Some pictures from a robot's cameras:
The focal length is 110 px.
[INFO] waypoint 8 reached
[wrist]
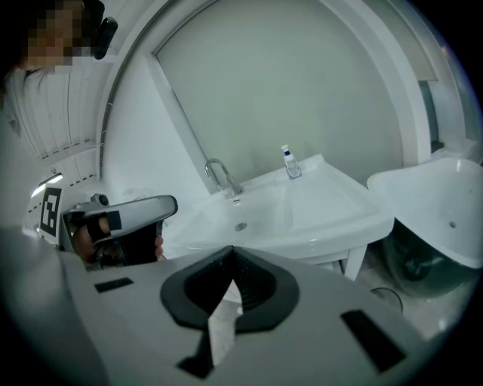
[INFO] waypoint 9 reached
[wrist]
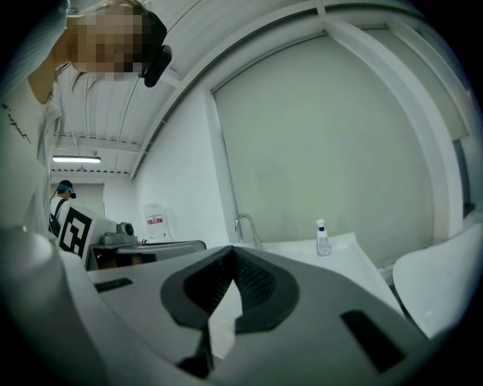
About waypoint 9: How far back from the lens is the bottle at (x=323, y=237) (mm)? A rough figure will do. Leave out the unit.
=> 397
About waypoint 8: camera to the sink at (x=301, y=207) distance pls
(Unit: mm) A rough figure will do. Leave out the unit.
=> 289
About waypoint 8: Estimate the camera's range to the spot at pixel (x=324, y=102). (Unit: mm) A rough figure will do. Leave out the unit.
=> 473
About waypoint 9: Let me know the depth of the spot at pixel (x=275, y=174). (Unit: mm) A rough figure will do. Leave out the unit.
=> 757
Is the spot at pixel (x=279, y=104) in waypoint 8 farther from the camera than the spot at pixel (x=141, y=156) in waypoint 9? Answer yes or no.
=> no
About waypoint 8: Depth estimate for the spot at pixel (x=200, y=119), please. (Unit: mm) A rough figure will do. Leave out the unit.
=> 767
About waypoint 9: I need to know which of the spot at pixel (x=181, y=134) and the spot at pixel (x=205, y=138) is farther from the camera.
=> spot at pixel (x=181, y=134)
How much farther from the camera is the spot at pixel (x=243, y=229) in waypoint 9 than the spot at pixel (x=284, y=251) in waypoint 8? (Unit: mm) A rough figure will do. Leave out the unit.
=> 682
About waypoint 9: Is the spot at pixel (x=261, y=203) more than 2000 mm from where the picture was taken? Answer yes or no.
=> no
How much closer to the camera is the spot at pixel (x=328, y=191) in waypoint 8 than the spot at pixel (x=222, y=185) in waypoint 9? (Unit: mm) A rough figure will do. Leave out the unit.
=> 594
